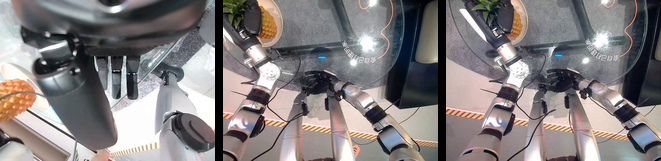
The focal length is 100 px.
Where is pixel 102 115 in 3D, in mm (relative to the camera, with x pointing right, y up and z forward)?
(-3, -21, 67)

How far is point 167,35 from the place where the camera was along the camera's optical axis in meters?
0.048

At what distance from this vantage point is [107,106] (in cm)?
7.4

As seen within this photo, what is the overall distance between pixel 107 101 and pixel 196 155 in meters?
0.215

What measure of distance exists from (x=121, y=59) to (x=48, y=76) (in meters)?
0.100

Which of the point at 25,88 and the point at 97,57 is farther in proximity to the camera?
the point at 25,88

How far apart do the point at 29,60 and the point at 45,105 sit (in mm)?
144

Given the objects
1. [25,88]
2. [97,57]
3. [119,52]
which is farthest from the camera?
[25,88]

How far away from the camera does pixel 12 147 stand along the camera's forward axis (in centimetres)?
15.4

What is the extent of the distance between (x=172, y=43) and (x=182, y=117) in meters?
0.166

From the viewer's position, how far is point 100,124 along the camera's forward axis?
0.068 metres

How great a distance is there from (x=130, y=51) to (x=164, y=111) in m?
0.248

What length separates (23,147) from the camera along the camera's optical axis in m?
0.164

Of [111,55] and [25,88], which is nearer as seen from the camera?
[111,55]

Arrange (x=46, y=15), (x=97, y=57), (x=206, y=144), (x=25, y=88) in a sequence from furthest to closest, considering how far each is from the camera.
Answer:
1. (x=25, y=88)
2. (x=206, y=144)
3. (x=97, y=57)
4. (x=46, y=15)

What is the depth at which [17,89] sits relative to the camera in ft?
0.759

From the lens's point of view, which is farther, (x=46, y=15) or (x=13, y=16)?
(x=13, y=16)

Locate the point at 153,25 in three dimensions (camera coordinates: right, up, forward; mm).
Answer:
(20, 25, 43)

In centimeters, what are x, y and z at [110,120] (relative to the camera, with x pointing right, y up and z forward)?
(0.3, -2.8, 7.8)

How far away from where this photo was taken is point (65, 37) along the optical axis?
47 mm

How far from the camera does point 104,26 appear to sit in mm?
43

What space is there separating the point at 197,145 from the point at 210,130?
53 millimetres

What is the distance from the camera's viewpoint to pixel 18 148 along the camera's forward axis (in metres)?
0.157
